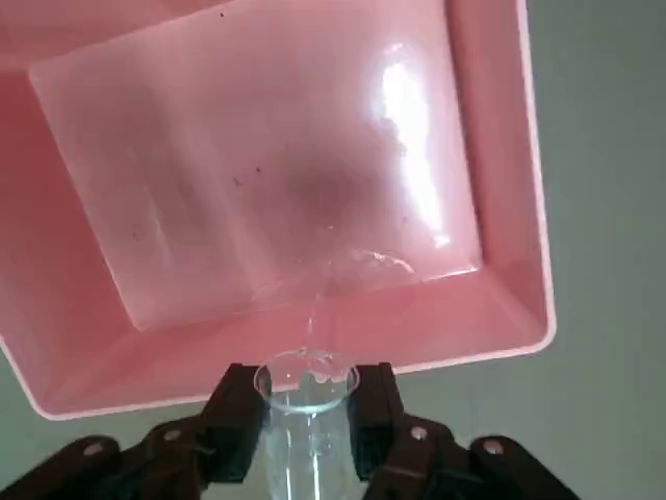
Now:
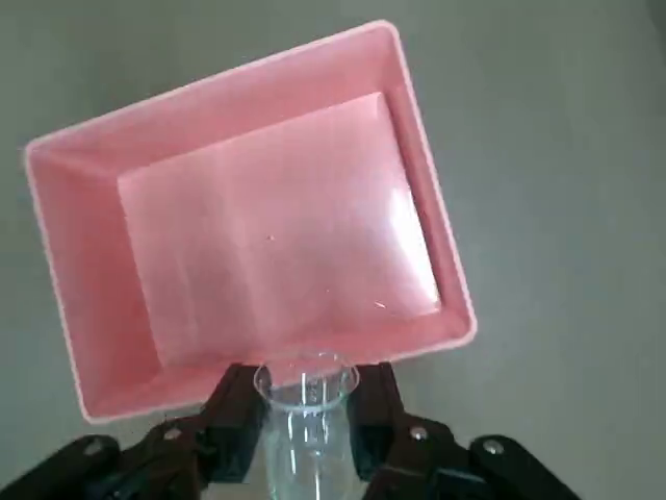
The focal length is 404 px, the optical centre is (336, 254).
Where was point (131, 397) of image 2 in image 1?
[98, 376]
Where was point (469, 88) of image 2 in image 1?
out of view
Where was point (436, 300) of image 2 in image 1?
[475, 255]
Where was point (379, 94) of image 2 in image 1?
out of view
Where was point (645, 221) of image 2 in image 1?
out of view
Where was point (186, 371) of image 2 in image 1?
[164, 330]
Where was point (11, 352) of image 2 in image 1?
out of view
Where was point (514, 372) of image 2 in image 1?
[557, 340]
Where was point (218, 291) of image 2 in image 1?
[194, 236]
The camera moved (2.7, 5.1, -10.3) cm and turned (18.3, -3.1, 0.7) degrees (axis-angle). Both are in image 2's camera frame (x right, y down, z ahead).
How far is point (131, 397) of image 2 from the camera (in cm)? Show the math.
Match in image 1: (98, 376)
Lens distortion: small
Without the rotation = (98, 376) rotated by (-18.3, 3.1, -0.7) degrees = (93, 534)
Disparity in y = 534 − 397 = 137 px
Pixels from centre = 534 − 254 = 280 px
Depth = (focal length × move down − pixels from centre × move ahead) / disparity = (404 × 5.1 − 280 × (-10.3)) / 137 = (2060.4 − (-2884)) / 137 = 4944.4 / 137 = 36.1 cm
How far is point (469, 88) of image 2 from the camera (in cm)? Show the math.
Match in image 1: out of view, so can't triangulate
Estimated depth ≈ 38.2 cm
